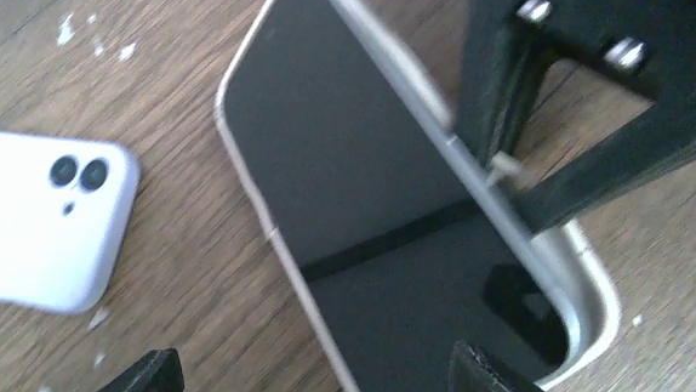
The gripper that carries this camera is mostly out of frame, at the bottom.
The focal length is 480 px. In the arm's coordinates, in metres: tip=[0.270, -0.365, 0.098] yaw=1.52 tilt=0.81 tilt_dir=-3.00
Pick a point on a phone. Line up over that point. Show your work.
Phone: at (26, 214)
Going straight down, the gripper lands at: (350, 378)
Gap right in the image ~ -0.148 m
Gap up in the image ~ 0.071 m
Image right, in the arm's axes = (cos(yaw), sin(yaw)) = (cos(1.52), sin(1.52)) = (0.051, 0.999)
Image up, in the arm's axes = (-sin(yaw), cos(yaw)) = (-0.999, 0.051)
Move = gap right * image right + gap up * image up = -0.148 * (0.051, 0.999) + 0.071 * (-0.999, 0.051) = (-0.078, -0.144) m
Goal = tip + move = (0.270, -0.365) + (-0.078, -0.144) = (0.192, -0.509) m
Distance to move = sqrt((-0.078)**2 + (-0.144)**2) = 0.164 m
Lined up already (within 0.02 m)? 0.164 >= 0.02, so no
